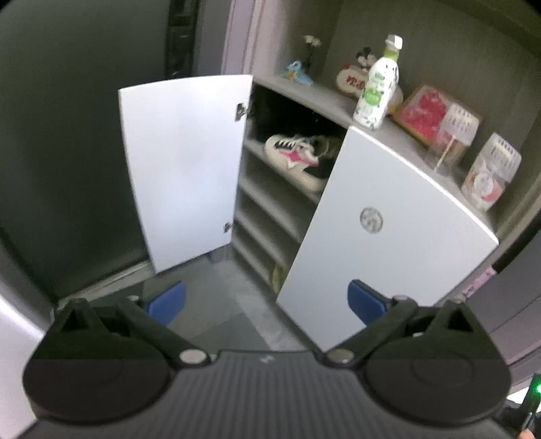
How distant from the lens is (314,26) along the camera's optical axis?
0.64m

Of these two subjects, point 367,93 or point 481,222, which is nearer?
point 481,222

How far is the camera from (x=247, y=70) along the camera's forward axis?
0.65m

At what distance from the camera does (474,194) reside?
14.29 inches

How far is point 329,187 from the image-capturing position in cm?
59.2

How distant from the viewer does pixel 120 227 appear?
3.167 feet

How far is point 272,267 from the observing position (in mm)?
1076

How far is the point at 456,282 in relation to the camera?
1.367 ft

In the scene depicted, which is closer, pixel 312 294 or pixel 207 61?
pixel 207 61

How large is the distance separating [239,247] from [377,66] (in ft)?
3.04

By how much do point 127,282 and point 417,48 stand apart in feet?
4.90

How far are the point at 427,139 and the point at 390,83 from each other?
177 mm

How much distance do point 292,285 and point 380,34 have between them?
2.986 ft

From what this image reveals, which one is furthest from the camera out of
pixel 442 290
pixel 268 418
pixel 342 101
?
pixel 342 101

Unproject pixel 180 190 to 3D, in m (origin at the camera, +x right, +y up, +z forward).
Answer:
(-0.306, 0.116, 0.822)

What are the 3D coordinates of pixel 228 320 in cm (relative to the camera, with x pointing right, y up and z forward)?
(-18.3, -43.3, 106.0)

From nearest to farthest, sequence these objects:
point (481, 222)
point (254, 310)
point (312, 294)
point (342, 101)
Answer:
point (481, 222) → point (342, 101) → point (312, 294) → point (254, 310)

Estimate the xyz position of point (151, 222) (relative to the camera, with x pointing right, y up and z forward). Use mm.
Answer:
(-422, 6, 840)

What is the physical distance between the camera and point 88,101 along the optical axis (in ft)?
1.88

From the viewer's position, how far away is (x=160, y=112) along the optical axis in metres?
0.60

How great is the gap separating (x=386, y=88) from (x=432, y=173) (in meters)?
0.21

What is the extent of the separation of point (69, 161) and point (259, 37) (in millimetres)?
748

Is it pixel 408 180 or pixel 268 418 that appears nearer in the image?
pixel 268 418
